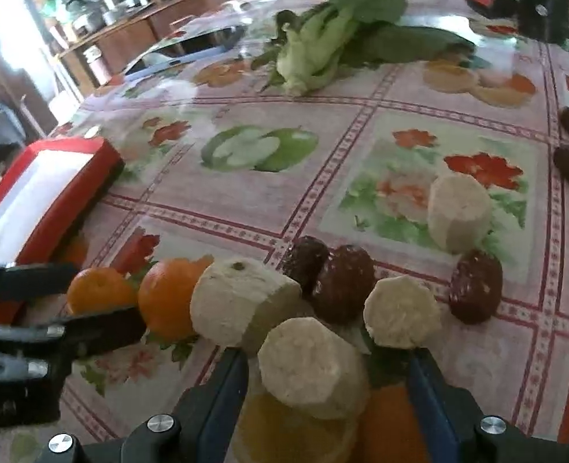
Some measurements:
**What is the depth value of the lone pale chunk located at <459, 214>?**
roughly 121 mm

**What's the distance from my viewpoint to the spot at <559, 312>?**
roughly 106 mm

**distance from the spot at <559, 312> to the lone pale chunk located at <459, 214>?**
roughly 59 mm

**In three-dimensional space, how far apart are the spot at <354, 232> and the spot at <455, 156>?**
roughly 74 mm

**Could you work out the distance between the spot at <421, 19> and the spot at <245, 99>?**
roughly 215 mm

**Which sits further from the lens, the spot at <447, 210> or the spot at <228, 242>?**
the spot at <228, 242>

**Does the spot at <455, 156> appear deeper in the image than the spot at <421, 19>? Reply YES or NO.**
NO

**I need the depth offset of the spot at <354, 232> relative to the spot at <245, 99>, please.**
roughly -118 mm

